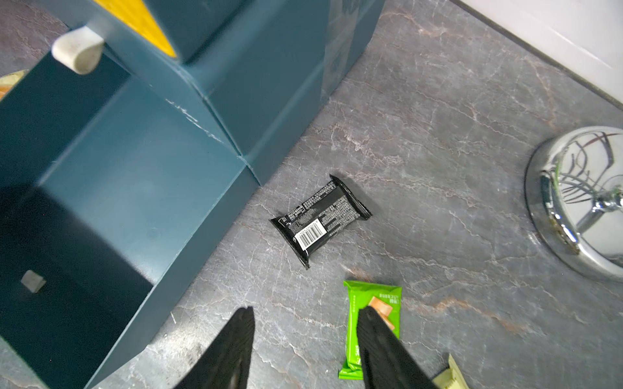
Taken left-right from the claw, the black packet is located 0.9 inches to the right.
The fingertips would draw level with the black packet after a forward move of 4.4 inches.
